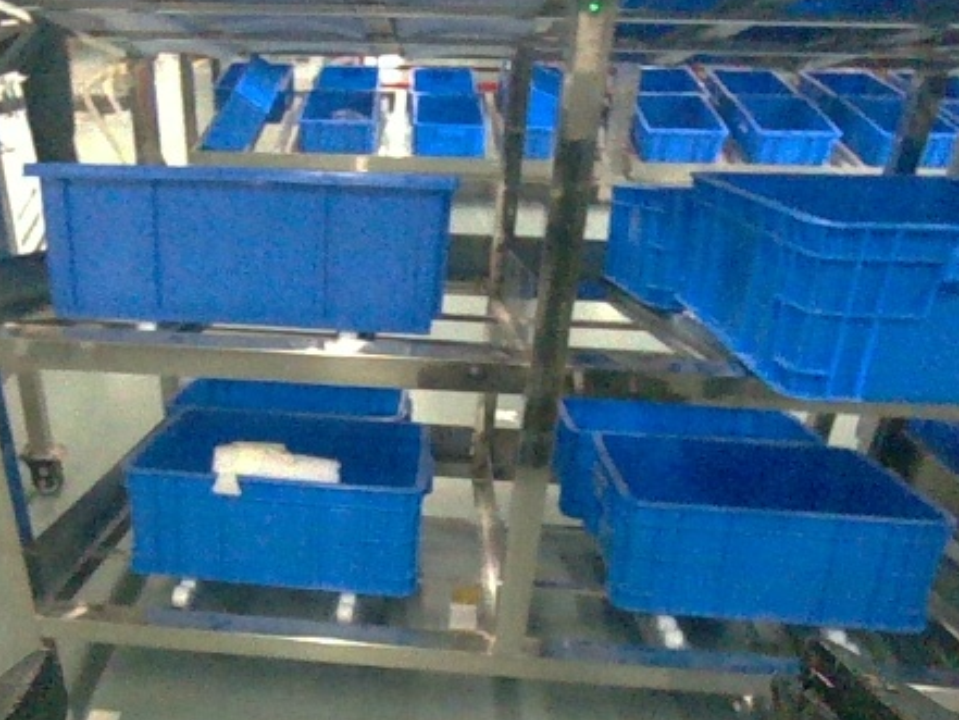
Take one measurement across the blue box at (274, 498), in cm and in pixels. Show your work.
Physical span ~ 40.3 cm
Opposite edges: (130, 486), (420, 511)
Span in the image = sqrt((420 - 130)**2 + (511 - 486)**2) = 291 px
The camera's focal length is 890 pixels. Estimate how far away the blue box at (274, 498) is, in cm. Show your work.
Distance from the camera = focal length * physical span / span in the image = 890 * 40.3 / 291 = 123.3 cm
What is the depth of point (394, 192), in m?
0.947
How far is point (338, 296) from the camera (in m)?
0.994
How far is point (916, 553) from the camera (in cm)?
117.3
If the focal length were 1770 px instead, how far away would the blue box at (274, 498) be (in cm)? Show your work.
Distance from the camera = focal length * physical span / span in the image = 1770 * 40.3 / 291 = 245.1 cm
